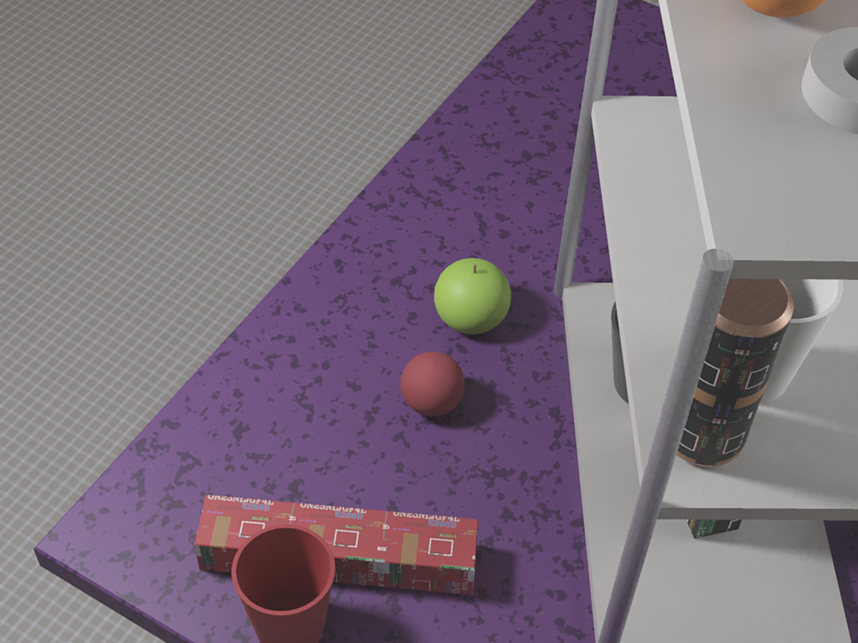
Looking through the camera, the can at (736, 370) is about 29.4 in away.
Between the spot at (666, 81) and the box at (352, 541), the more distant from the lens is the spot at (666, 81).
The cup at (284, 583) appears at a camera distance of 39.4 in.
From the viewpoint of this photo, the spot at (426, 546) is 39.5 in away.
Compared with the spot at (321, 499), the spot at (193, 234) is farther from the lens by 47.1 in.
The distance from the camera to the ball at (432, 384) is 42.9 in.
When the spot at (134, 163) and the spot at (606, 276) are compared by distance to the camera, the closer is the spot at (606, 276).
